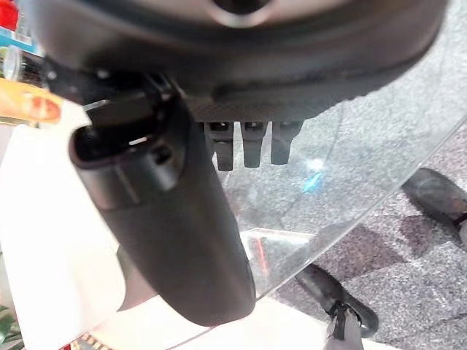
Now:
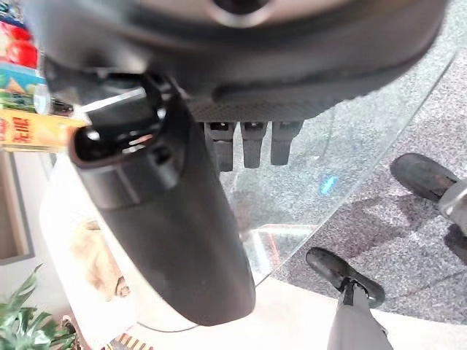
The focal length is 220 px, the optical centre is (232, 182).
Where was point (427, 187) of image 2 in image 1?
[439, 209]
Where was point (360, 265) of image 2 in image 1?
[354, 288]
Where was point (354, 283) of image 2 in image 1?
[347, 308]
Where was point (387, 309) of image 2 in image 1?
[380, 339]
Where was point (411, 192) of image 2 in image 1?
[420, 213]
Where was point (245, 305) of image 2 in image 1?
on the gripper
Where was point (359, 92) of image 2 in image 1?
on the gripper
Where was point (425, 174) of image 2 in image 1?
[438, 194]
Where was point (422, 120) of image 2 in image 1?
[440, 133]
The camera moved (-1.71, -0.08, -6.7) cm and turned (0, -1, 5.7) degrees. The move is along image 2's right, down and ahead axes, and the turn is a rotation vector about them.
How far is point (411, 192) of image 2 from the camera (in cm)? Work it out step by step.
Same point in image 1: (420, 213)
Lens distortion: small
Corrected for the turn = (420, 213) rotated by (0, 1, -5.7) degrees = (429, 194)
Disparity in x = 429 - 411 = 18 px
Pixels from centre = 429 - 232 = 197 px
Depth = (focal length × move right - pixels from centre × move ahead) / disparity = (220 × (-1.71) - 197 × (-6.7)) / 18 = (-376.2 - (-1319.9)) / 18 = 943.7 / 18 = 52.4 cm
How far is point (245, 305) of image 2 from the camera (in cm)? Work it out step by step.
Same point in image 1: it moves with the camera, so can't triangulate
Estimated depth ≈ 10.7 cm
